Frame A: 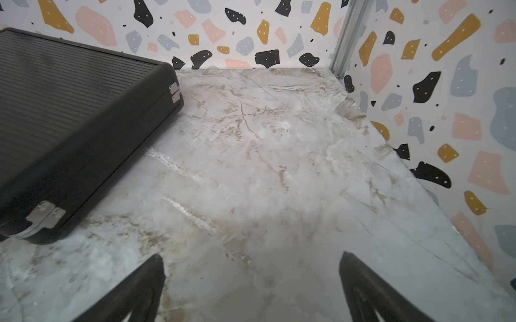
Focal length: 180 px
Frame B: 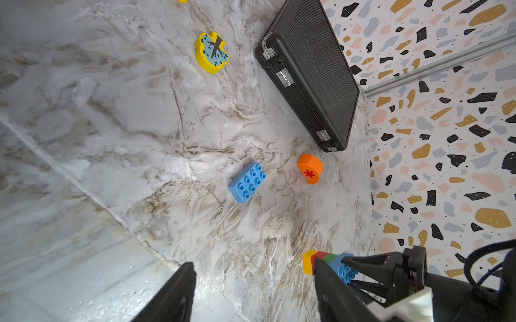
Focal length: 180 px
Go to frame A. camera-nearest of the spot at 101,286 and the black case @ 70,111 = spot at 101,286
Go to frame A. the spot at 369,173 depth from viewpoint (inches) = 8.8
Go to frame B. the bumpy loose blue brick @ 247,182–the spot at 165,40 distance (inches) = 8.5
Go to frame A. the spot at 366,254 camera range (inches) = 6.5
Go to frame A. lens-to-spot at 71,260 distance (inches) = 5.9
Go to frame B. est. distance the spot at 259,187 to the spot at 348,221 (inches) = 15.4
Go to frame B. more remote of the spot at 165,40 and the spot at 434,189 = spot at 434,189
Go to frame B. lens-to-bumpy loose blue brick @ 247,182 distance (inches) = 11.2
